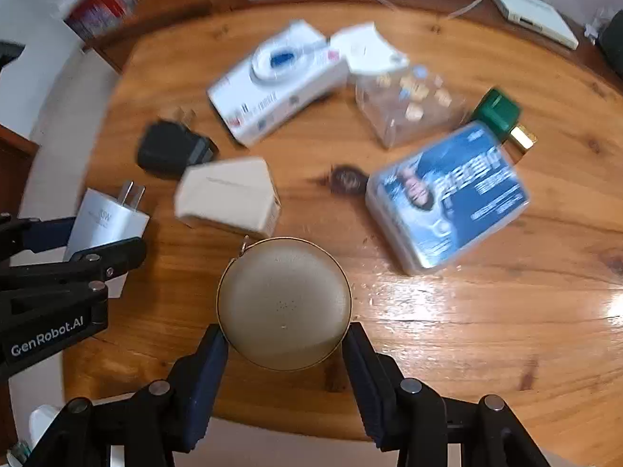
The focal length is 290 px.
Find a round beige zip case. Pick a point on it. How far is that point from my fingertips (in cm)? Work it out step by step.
Where the fingertips would meet: pixel (288, 335), depth ≈ 12.9 cm
Round beige zip case: pixel (282, 299), depth ≈ 10.5 cm
Ahead = object depth - fingertip depth = 10.5 - 12.9 = -2.4 cm
Right of the fingertips ≈ -0.2 cm
Down from the fingertips ≈ -2.0 cm
Total distance = √(ahead² + right² + down²) = √((-2.4)² + (-0.2)² + (-2.0)²) = 3.1 cm
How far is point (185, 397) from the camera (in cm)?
7.2
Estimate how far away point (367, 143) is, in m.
0.186
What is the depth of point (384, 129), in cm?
17.4
